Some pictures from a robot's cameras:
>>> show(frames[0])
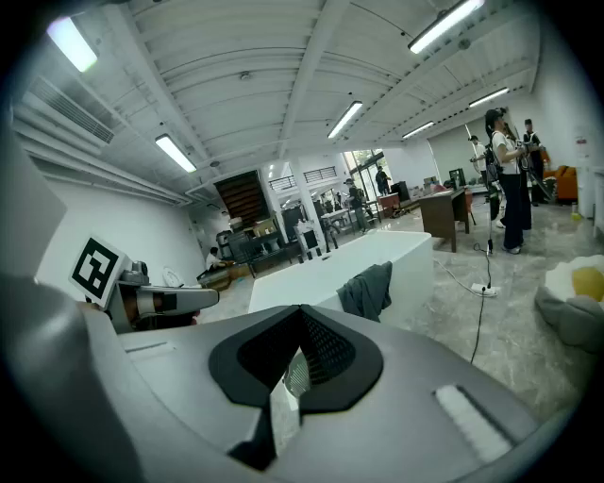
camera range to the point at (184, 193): 2.99 meters
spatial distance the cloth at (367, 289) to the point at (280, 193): 4.83 meters
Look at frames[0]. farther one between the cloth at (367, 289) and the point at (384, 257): the point at (384, 257)
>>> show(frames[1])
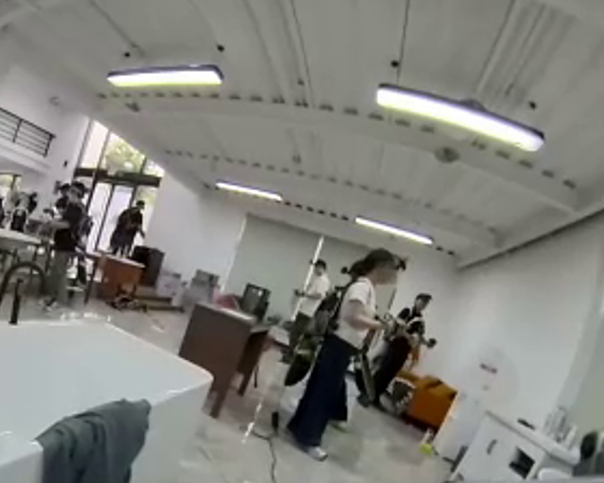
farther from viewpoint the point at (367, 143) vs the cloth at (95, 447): the point at (367, 143)
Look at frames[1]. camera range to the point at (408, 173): 4.20 meters
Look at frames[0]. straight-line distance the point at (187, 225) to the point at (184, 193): 1.02 meters
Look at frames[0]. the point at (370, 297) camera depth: 0.68 meters
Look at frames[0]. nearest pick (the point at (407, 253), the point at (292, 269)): the point at (407, 253)
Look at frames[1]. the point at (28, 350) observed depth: 0.86 meters
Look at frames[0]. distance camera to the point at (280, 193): 5.04 meters
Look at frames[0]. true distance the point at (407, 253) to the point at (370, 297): 0.41 meters
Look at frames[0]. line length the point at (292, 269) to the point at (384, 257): 0.95 meters
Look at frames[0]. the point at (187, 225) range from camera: 3.55 meters
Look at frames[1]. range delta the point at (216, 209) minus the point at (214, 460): 3.41 meters
